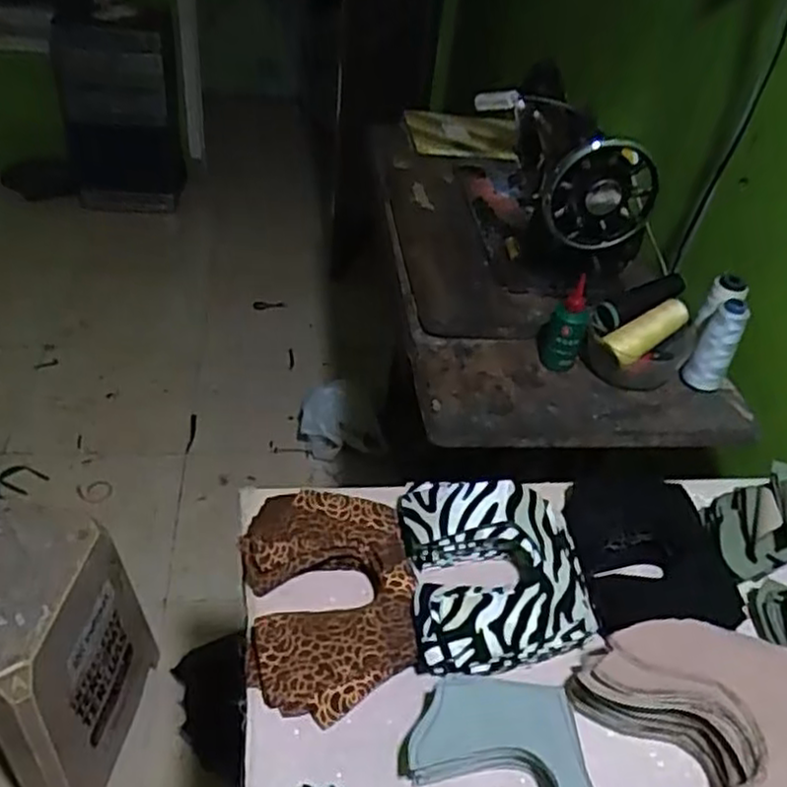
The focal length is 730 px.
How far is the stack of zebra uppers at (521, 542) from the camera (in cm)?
59.9
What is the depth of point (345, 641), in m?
0.571
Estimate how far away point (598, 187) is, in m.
0.867
